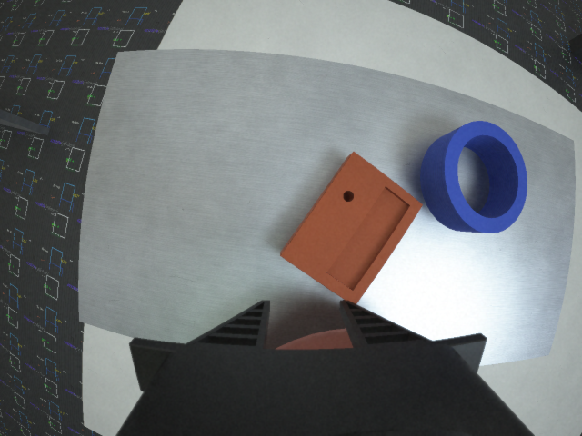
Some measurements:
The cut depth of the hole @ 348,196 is 1.6 cm.
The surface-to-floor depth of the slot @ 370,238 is 0.5 cm.
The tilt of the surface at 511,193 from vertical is 0°.
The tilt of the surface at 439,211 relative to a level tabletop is 90°.
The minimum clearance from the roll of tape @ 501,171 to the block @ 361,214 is 1.6 cm.
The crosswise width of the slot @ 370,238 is 2.8 cm.
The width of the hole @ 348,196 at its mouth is 0.9 cm.
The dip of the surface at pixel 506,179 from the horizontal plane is 90°.
